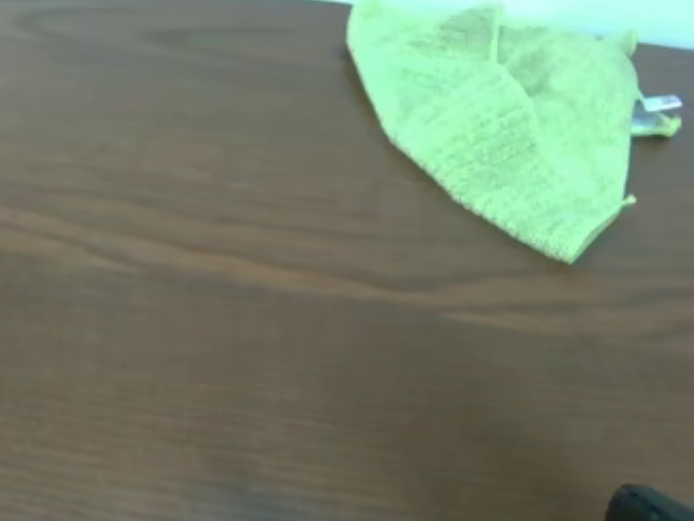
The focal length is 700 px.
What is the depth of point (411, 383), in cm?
29.4
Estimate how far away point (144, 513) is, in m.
0.243
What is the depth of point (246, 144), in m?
0.410
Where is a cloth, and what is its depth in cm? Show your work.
Position in the image: (502, 97)
Endpoints: (379, 121), (628, 141)
Size in the image = √((628 − 379)² + (141 − 121)²) = 250 px
Actual size ≈ 14.9 cm
Distance = focal length × actual size ÷ size in the image = 700 × 14.9 ÷ 250 = 41.7 cm
